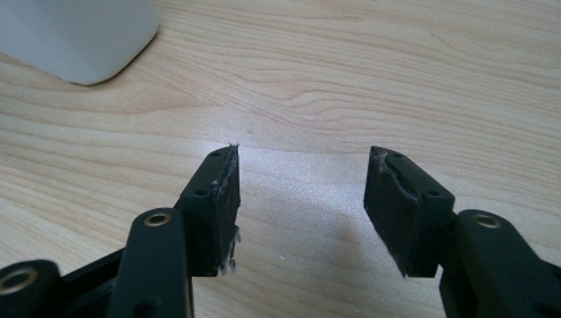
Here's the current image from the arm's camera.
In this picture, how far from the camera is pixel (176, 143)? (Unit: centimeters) 14.7 cm
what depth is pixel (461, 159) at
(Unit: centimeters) 13.7 cm
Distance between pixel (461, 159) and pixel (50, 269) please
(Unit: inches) 6.1 in
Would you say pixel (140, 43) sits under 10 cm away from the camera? no
